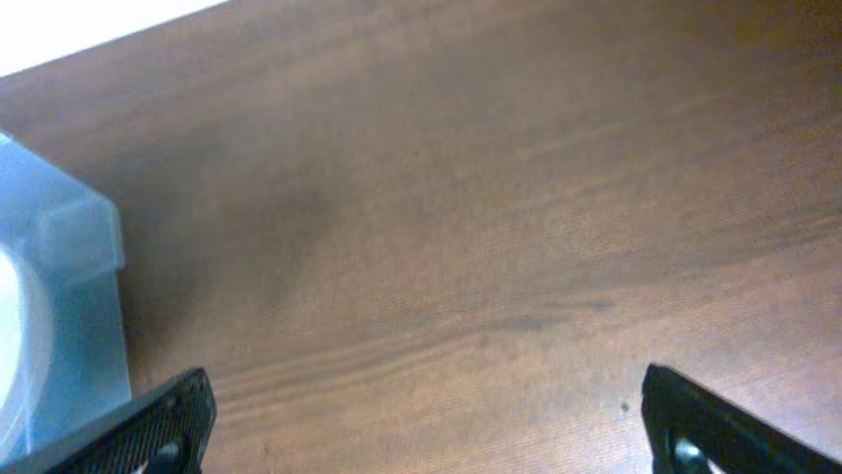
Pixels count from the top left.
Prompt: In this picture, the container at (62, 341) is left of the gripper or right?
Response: left

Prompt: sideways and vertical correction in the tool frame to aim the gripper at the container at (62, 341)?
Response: left by 26 cm, down by 13 cm

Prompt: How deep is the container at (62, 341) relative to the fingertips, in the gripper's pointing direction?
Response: 17 cm

